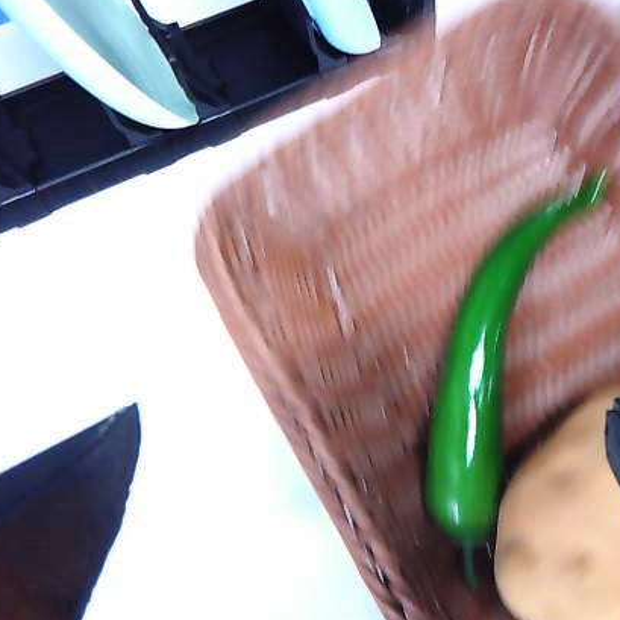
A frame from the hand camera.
**Question:** Pushing the potato leftward: does that bring it nearer the image centre?
**Answer:** Yes

**Question:** With the gripper at the image centre, which of its sides is more likely to bump the potato, right or left?
**Answer:** Right

